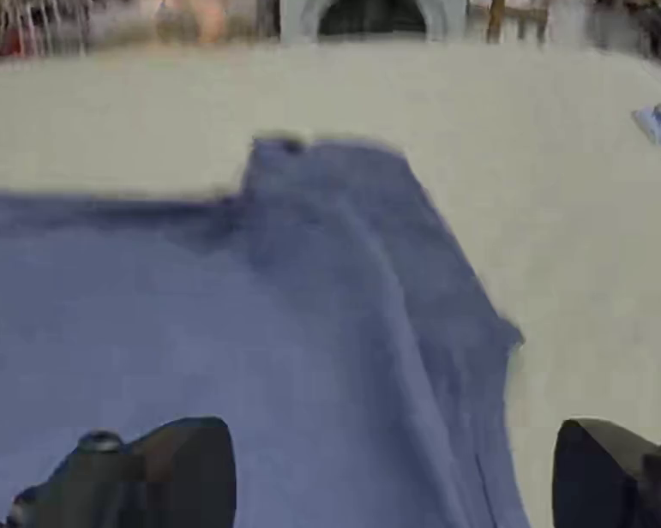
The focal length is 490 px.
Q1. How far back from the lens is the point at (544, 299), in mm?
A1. roughly 342 millimeters

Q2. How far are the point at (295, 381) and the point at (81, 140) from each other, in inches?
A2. roughly 18.9 inches

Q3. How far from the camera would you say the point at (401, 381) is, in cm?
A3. roughly 28.3 centimeters

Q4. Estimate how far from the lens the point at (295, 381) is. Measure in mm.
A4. roughly 307 millimeters

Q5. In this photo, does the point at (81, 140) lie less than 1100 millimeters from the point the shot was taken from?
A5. yes

